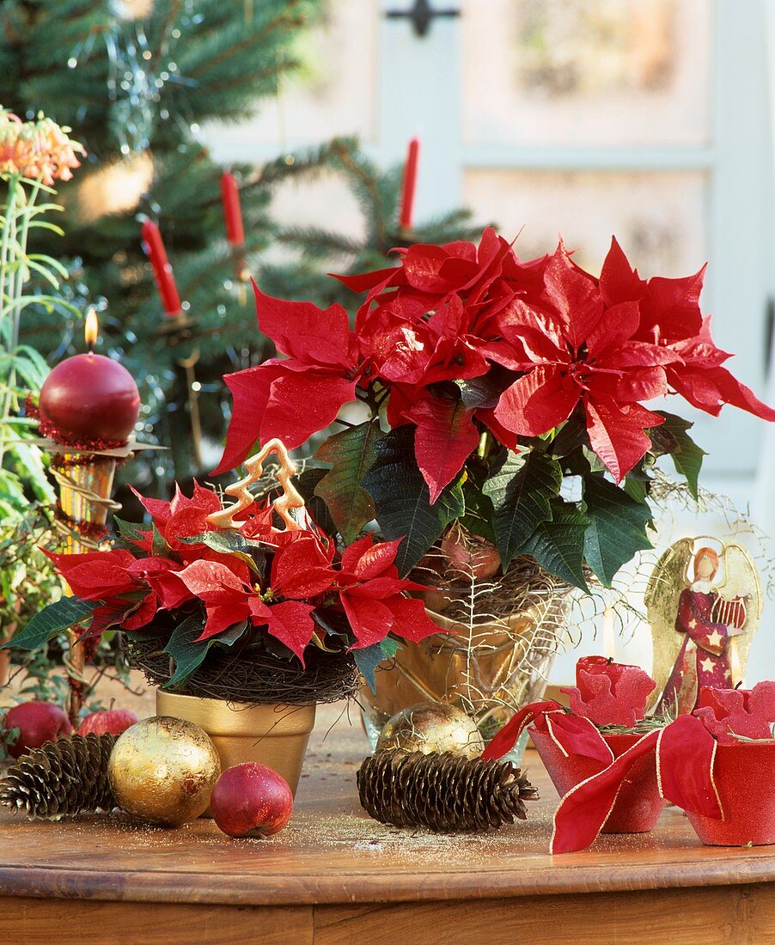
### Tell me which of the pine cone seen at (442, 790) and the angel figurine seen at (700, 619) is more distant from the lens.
The angel figurine.

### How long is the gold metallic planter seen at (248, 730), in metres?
About 0.12m.

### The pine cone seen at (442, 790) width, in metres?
About 0.06m.

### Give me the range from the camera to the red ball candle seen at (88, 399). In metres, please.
About 1.43m.

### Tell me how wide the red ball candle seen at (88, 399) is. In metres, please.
About 0.08m.

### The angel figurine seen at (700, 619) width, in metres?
About 0.09m.

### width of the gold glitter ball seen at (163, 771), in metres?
About 0.08m.

